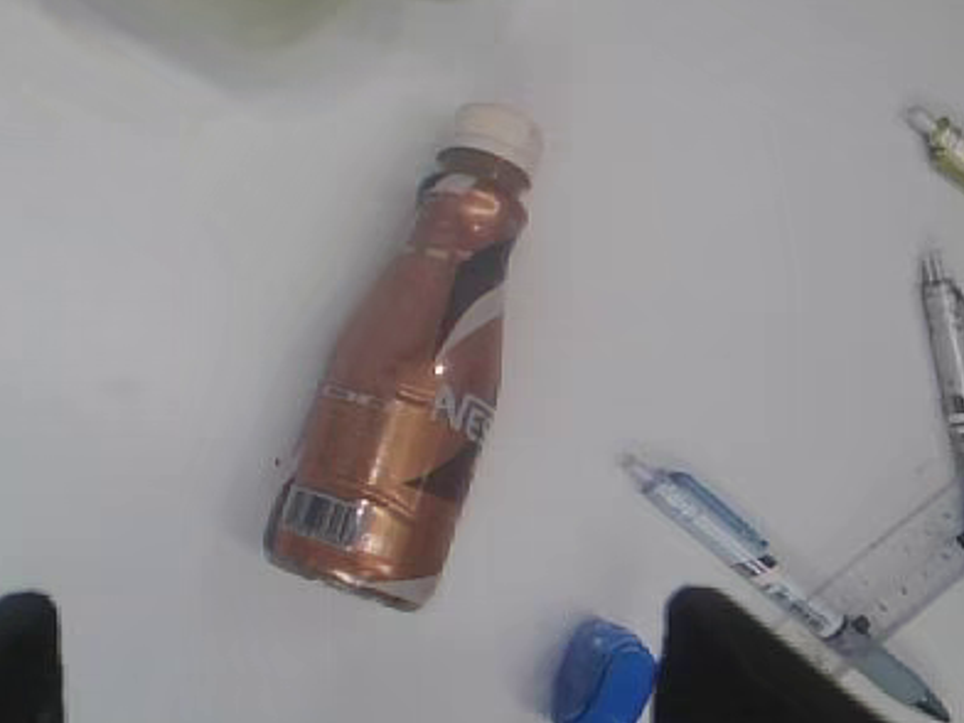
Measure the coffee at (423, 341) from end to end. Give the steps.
True size ≈ 16.0 cm
Opposite edges: (341, 588), (500, 112)
Apparent size = √((500 - 341)² + (588 - 112)²) = 502 px
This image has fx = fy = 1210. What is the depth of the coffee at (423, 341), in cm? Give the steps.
Depth = focal length × true size / apparent size = 1210 × 16.0 / 502 = 38.6 cm
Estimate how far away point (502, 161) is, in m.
0.390
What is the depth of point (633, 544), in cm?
42.9
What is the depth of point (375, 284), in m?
0.397
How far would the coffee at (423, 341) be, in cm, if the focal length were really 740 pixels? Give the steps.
Depth = focal length × true size / apparent size = 740 × 16.0 / 502 = 23.6 cm
